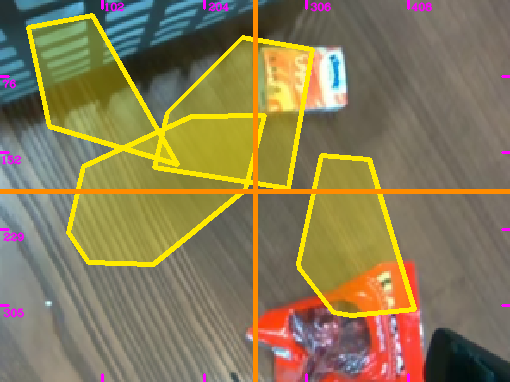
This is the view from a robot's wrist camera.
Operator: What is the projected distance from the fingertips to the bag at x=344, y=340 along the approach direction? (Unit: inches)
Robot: about 7.4 inches
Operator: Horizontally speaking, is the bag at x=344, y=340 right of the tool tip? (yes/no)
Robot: yes
